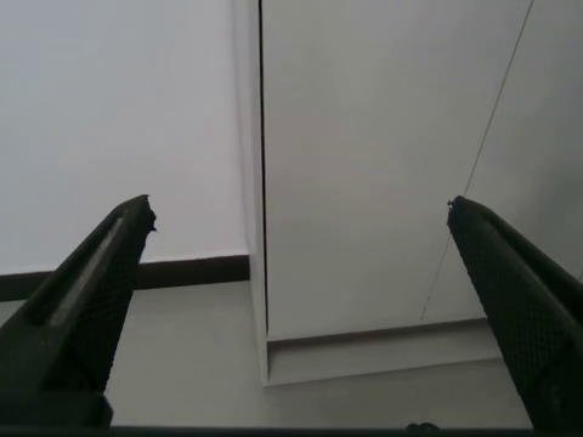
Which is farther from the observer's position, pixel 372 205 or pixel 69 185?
pixel 69 185

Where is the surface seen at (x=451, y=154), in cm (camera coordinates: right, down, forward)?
(15.7, -6.3, 40.0)

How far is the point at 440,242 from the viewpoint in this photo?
477 mm

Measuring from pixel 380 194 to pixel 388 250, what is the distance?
8.5 cm

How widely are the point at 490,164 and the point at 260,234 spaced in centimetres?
24.7

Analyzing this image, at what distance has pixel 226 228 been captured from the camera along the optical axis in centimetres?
68.1

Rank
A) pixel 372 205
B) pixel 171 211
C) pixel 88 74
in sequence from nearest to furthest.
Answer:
pixel 372 205 < pixel 88 74 < pixel 171 211

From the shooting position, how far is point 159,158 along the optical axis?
59.1 cm

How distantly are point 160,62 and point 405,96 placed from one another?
0.339 metres

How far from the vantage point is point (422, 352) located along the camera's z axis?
667 millimetres

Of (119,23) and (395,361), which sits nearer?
(119,23)

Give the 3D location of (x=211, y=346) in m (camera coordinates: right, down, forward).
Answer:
(-0.134, 0.213, 0.648)

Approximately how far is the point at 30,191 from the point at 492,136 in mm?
624

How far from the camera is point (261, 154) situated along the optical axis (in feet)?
1.177

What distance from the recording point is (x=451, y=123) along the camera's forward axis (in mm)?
378

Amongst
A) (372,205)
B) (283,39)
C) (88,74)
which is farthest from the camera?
(88,74)

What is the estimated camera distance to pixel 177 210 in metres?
0.644

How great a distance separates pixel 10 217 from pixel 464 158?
0.650 meters

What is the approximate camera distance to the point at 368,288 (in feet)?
1.652

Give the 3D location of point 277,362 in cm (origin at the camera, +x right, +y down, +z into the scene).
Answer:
(-2.4, 23.1, 63.1)

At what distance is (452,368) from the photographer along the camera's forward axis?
66.5 cm

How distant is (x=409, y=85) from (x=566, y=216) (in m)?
0.284

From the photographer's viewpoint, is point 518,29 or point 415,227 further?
point 415,227
